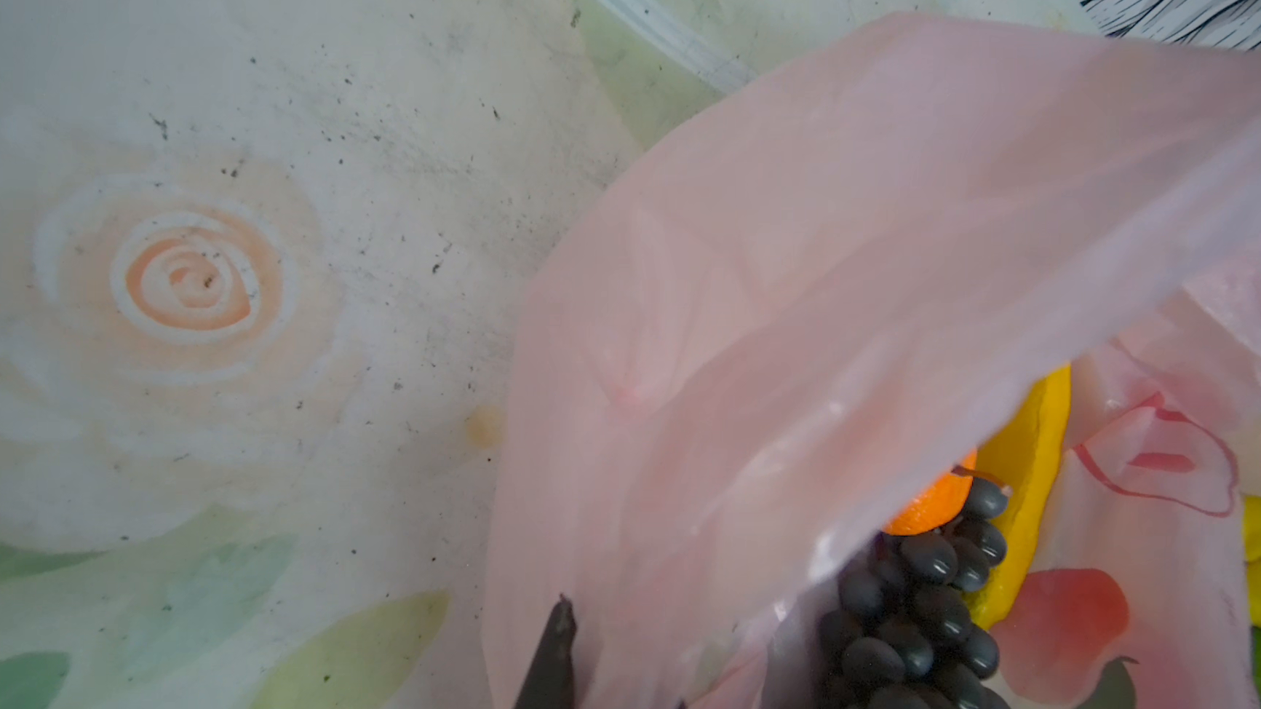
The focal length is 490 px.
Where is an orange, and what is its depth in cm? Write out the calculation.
Location: (931, 510)
Endpoints: (902, 535), (970, 477)
Size in the image = √((970 - 902)² + (535 - 477)²) = 89 px
Real size ≈ 3.2 cm
Depth = focal length × real size / size in the image = 490 × 3.2 / 89 = 17.6 cm
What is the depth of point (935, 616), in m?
0.172
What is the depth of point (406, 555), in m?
0.138
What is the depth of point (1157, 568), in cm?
18.6
